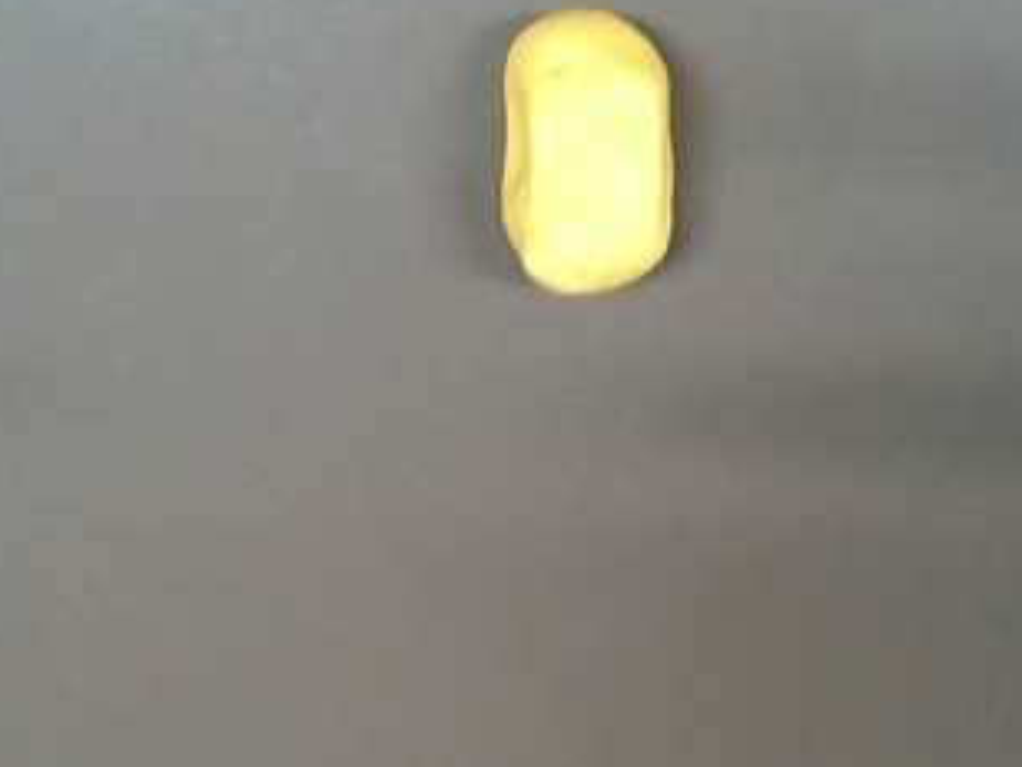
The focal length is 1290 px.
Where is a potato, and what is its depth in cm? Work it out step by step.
Location: (595, 151)
Opposite edges: (588, 8), (588, 293)
Size in the image = 293 - 8 = 285 px
Physical size ~ 9.1 cm
Distance = focal length * physical size / size in the image = 1290 * 9.1 / 285 = 41.2 cm
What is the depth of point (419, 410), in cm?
49.4
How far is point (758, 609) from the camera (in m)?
0.51
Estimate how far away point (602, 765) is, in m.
0.54
